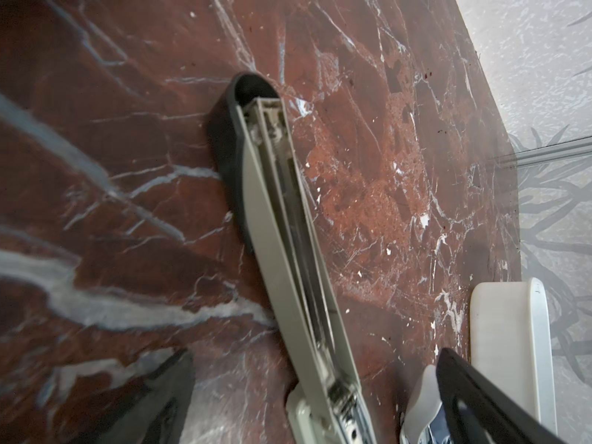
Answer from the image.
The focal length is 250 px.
the spot at (102, 413) vs the spot at (332, 209) closest ... the spot at (102, 413)
the spot at (74, 244) depth estimate ... 8.4 centimetres
range offset the spot at (546, 13) behind the spot at (441, 248) ... 12.3 centimetres
the spot at (259, 33) z distance from camera ... 13.4 centimetres
true distance the spot at (546, 13) to the spot at (259, 33) ... 57.3 centimetres
